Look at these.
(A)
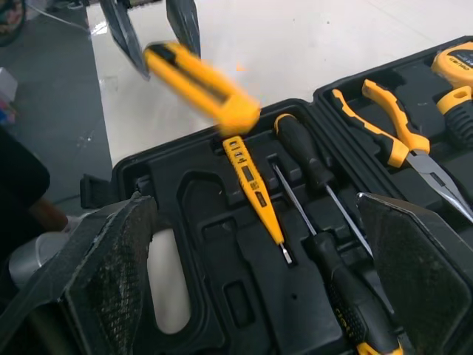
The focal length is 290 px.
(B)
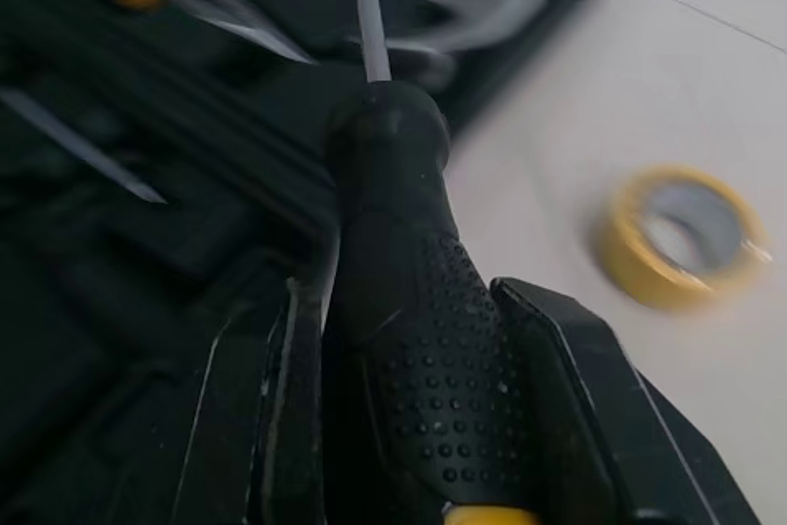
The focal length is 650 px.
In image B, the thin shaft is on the left.
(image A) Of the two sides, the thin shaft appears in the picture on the right.
